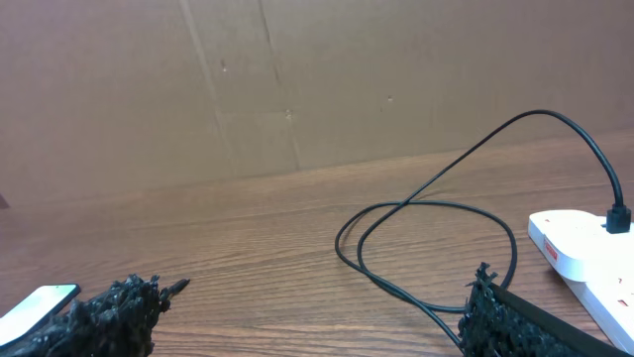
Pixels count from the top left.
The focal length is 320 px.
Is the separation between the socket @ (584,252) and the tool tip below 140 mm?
no
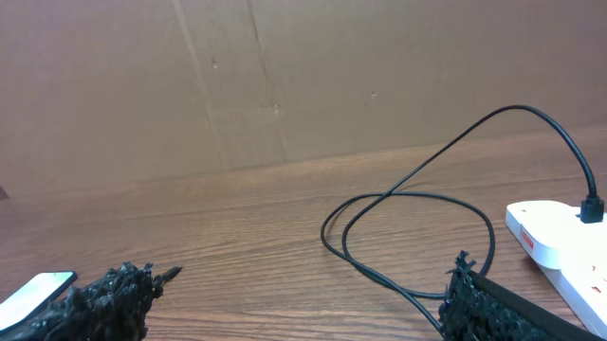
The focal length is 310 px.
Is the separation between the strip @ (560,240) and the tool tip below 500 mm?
yes
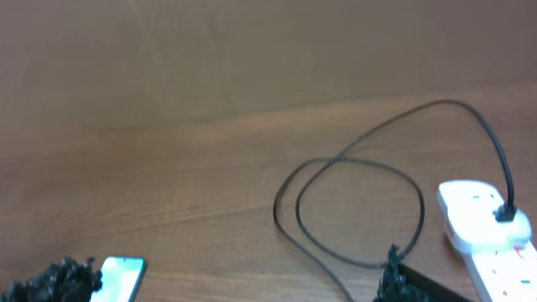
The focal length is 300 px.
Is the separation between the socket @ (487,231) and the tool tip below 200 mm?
no
